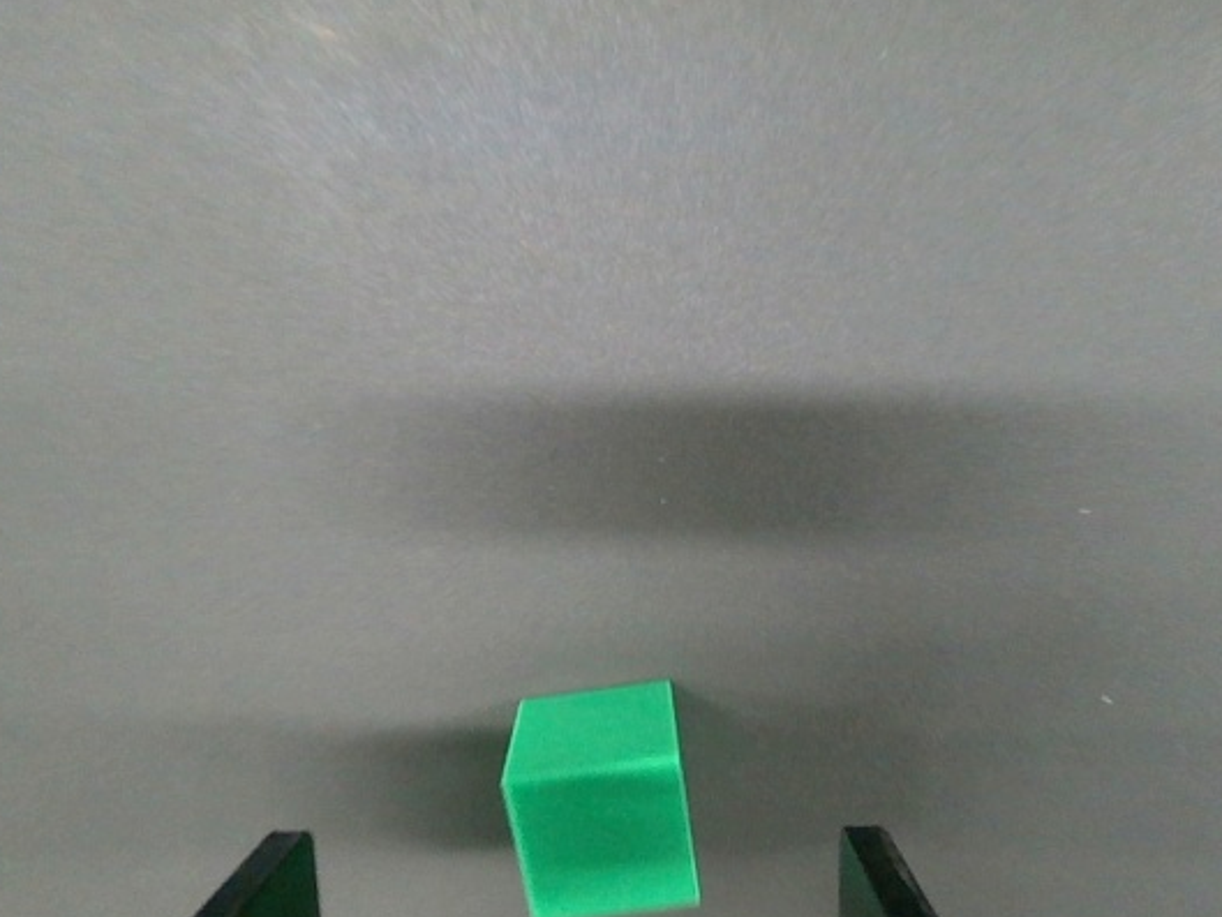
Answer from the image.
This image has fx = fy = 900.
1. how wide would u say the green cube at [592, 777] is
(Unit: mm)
~35 mm
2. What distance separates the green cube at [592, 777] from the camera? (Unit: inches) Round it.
~7 in
